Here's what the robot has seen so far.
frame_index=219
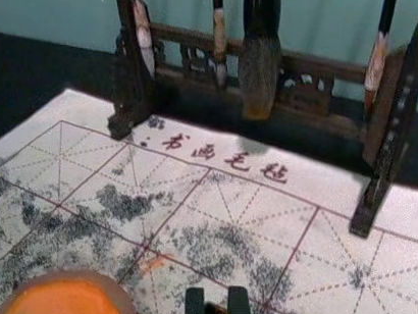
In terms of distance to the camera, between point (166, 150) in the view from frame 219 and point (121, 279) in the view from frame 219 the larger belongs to point (166, 150) in the view from frame 219.
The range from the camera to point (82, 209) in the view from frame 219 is 34.2 centimetres.
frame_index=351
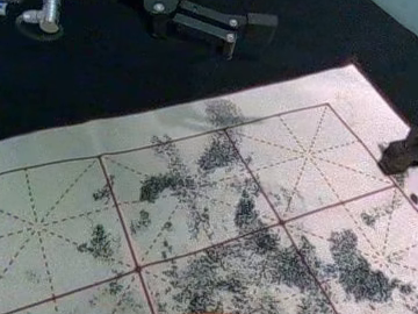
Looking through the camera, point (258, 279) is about 27.4 centimetres away.
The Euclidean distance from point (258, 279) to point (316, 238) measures 5.0 centimetres.
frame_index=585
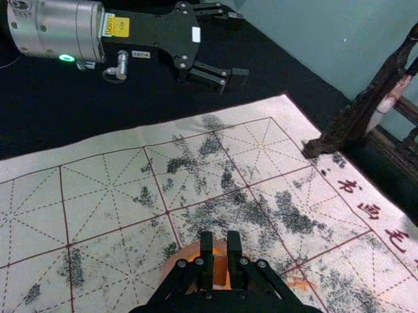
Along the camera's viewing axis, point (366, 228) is 27.5 centimetres out.
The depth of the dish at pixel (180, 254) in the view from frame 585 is 23.2 centimetres.
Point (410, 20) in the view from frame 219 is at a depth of 37.1 centimetres.
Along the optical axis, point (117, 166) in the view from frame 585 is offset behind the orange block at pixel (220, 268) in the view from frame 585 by 15.9 centimetres.
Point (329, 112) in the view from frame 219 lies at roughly 31.4 centimetres from the camera.
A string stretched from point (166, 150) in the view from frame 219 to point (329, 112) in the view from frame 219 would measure 16.0 centimetres.
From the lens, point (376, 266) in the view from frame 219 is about 27.7 centimetres away.
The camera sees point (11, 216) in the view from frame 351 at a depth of 30.1 centimetres.
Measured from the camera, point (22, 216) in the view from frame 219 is 34.2 centimetres away.
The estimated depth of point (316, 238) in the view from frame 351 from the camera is 29.5 centimetres.
